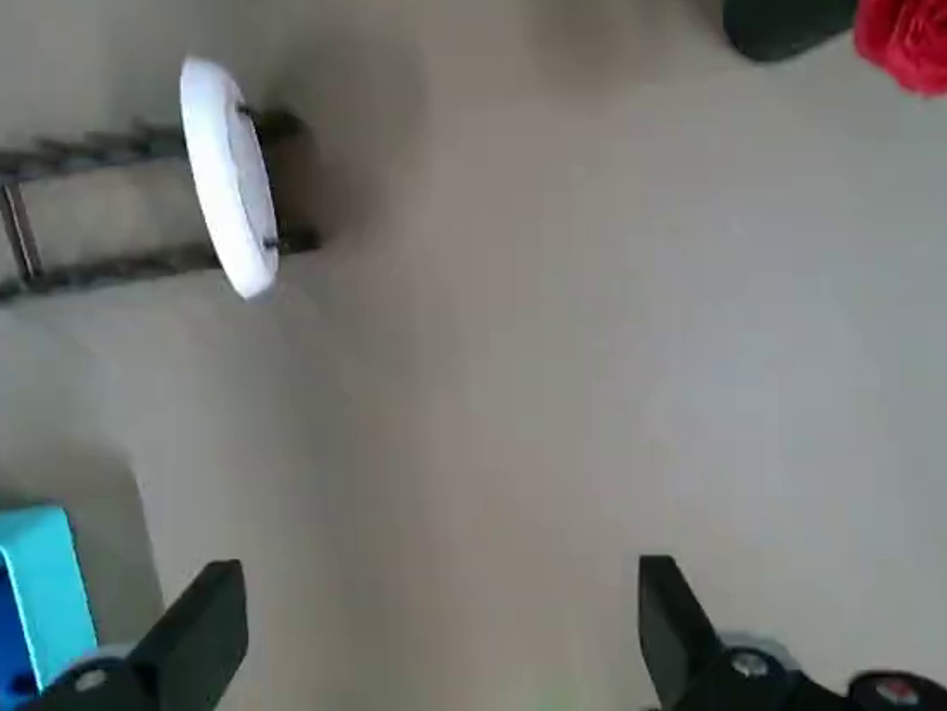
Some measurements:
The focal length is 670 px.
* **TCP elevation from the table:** 495 mm.
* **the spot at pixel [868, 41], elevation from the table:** 262 mm.
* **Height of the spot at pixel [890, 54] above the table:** 274 mm.
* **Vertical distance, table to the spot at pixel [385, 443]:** 0 mm.
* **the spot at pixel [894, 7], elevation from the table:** 281 mm.
